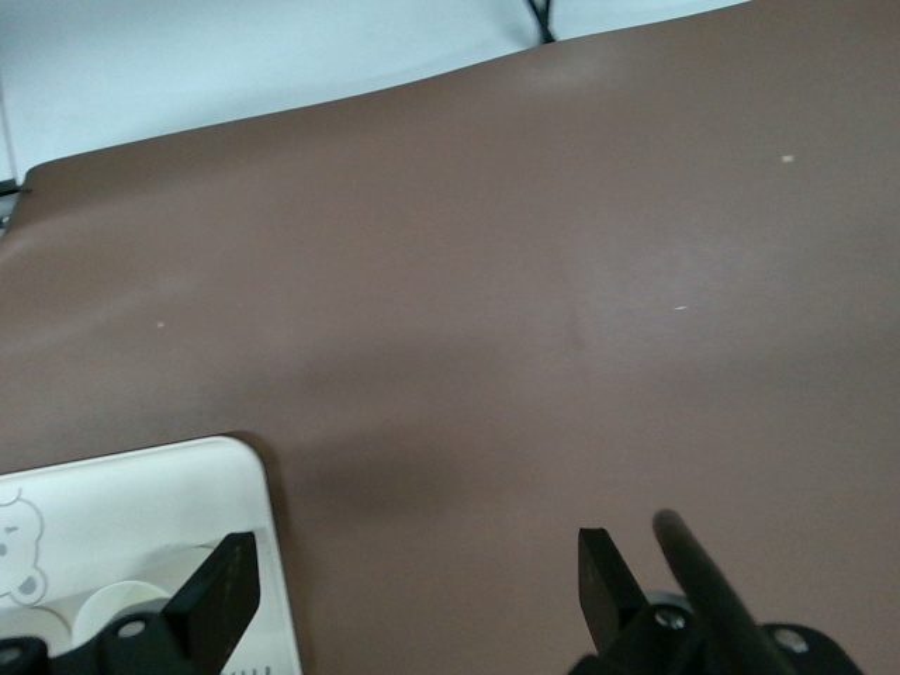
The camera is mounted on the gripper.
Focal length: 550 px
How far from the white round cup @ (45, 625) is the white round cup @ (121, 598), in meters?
0.064 meters
